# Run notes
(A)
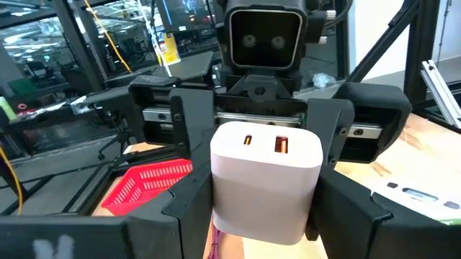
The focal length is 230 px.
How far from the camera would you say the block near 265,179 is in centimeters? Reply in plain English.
From the viewpoint of this photo, the block near 265,179 is 8.6 cm away.
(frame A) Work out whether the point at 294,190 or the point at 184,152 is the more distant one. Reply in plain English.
Ranking the point at 294,190 and the point at 184,152 by depth, the farther comes out as the point at 184,152.
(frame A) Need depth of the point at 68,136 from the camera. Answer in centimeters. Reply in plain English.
Relative to the camera, the point at 68,136 sits at a depth of 316.8 cm.
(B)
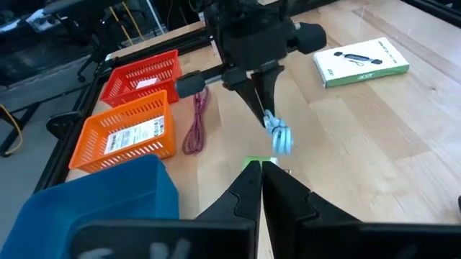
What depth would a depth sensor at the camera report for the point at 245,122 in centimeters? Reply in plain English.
The point at 245,122 lies at roughly 37.4 cm from the camera.
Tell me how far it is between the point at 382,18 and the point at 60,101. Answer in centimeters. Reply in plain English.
The distance from the point at 382,18 to the point at 60,101 is 295.4 cm.
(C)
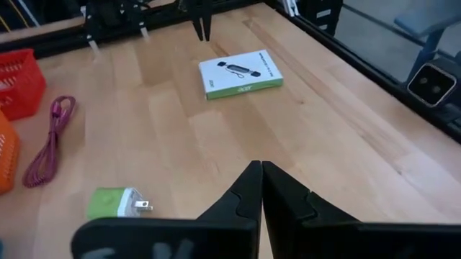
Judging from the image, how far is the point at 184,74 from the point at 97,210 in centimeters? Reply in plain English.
The Euclidean distance from the point at 184,74 to the point at 97,210 measures 25.5 cm.
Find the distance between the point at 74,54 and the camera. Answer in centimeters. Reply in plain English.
Measured from the camera, the point at 74,54 is 47.1 cm away.
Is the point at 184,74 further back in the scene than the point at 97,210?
yes
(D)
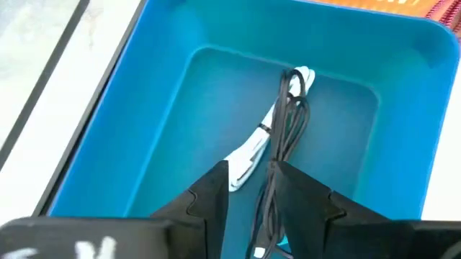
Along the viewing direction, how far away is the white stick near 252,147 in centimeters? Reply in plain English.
In camera coordinates, the white stick near 252,147 has a depth of 17.0 cm.
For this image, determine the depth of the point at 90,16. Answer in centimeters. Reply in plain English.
The z-distance from the camera to the point at 90,16 is 26.4 cm.
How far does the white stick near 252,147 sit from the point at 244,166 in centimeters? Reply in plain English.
Straight-line distance, the point at 244,166 to the white stick near 252,147: 1.5 cm.
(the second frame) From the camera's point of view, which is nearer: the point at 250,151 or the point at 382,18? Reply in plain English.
In the comparison between the point at 250,151 and the point at 382,18, the closer to the camera is the point at 250,151.
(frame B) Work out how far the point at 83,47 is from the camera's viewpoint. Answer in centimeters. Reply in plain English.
From the lens, the point at 83,47 is about 290.0 cm away.
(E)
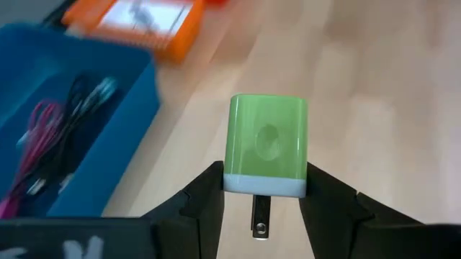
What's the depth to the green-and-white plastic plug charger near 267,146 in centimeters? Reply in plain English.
The range from the camera to the green-and-white plastic plug charger near 267,146 is 8.7 cm.
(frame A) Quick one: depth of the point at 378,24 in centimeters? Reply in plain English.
The point at 378,24 appears at a camera distance of 291.4 cm.
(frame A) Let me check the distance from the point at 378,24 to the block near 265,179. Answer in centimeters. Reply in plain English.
The estimated distance from the block near 265,179 to the point at 378,24 is 363.9 cm.
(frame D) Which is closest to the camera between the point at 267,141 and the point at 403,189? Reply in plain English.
Comparing the point at 267,141 with the point at 403,189, the nearer to the camera is the point at 403,189.
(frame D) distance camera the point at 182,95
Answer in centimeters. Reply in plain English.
The estimated depth of the point at 182,95 from the camera is 21.3 cm.
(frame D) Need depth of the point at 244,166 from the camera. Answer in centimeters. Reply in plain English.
Relative to the camera, the point at 244,166 sits at a depth of 16.7 cm.
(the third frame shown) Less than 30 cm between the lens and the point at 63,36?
no
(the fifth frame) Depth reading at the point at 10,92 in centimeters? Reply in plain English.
Looking through the camera, the point at 10,92 is about 27.4 cm away.
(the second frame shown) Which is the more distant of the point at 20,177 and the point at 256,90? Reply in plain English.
Between the point at 20,177 and the point at 256,90, the greater distance from the camera belongs to the point at 20,177.
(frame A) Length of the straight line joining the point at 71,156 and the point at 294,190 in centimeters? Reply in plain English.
The straight-line distance between the point at 71,156 and the point at 294,190 is 360.0 cm.
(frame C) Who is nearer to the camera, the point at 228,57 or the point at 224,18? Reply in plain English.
Between the point at 228,57 and the point at 224,18, the lens is nearest to the point at 228,57.
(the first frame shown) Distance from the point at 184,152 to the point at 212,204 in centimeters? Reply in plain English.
The point at 212,204 and the point at 184,152 are 8.4 cm apart.
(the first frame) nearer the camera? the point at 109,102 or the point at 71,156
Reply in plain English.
Between the point at 109,102 and the point at 71,156, the one that comes first in depth is the point at 109,102.
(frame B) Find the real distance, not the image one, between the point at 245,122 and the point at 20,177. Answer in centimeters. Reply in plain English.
The point at 245,122 and the point at 20,177 are 223.7 cm apart.
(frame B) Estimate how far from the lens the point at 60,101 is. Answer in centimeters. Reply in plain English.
From the lens, the point at 60,101 is about 248.0 cm away.
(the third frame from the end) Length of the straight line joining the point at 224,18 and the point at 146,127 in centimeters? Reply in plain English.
The straight-line distance between the point at 224,18 and the point at 146,127 is 34.6 cm.
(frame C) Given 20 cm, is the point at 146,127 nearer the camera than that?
no
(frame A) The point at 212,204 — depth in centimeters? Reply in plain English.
The point at 212,204 lies at roughly 9.4 cm from the camera.
